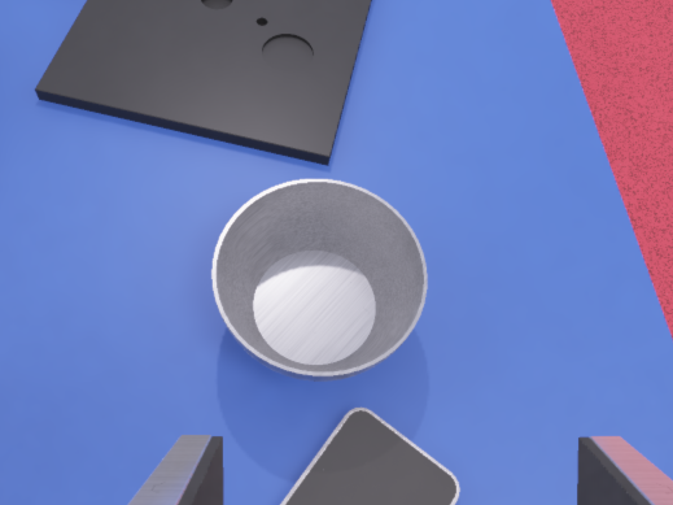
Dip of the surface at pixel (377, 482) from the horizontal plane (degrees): 0
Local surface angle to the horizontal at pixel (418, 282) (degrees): 80
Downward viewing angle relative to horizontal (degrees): 63
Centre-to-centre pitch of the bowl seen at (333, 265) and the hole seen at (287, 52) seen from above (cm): 20
